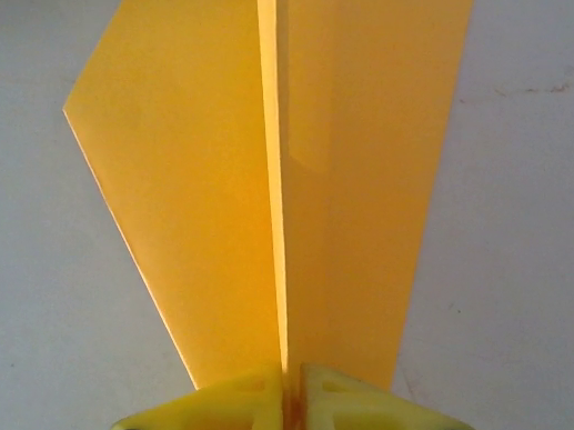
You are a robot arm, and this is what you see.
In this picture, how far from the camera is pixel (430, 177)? ~0.116 m.
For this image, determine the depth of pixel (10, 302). ~0.099 m.
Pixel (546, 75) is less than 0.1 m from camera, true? No.
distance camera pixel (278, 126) ~0.113 m.
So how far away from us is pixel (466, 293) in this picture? ~0.108 m.
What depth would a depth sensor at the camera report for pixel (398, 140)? ~0.116 m.
